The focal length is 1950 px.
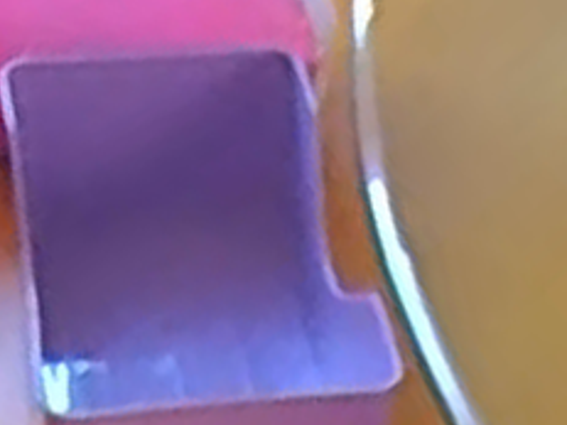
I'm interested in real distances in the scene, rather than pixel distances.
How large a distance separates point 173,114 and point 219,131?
0.048ft

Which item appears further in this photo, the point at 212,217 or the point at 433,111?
the point at 433,111

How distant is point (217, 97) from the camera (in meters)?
0.574

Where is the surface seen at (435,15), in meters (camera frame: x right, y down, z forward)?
(0.055, -0.071, 0.701)

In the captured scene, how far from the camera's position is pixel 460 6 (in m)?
0.702

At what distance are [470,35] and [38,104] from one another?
0.645ft

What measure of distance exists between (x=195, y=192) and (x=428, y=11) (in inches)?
6.34

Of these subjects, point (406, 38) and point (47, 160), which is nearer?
point (47, 160)

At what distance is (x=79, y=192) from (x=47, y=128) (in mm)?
22

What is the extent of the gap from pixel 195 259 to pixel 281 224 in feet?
0.090

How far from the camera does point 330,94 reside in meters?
0.604

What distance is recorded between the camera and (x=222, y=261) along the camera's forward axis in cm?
58.2

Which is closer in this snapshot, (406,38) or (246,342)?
(246,342)

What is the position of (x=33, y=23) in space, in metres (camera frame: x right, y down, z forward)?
(-0.077, -0.058, 0.597)

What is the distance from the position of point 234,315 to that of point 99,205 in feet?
0.171

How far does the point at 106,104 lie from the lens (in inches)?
22.39

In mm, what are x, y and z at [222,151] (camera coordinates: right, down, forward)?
(-18, -18, 578)

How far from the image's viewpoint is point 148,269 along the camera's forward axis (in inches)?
22.80

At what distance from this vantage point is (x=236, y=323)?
1.912 ft

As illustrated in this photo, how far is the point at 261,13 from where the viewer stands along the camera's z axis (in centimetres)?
60.8

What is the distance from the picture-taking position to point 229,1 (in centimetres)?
60.6
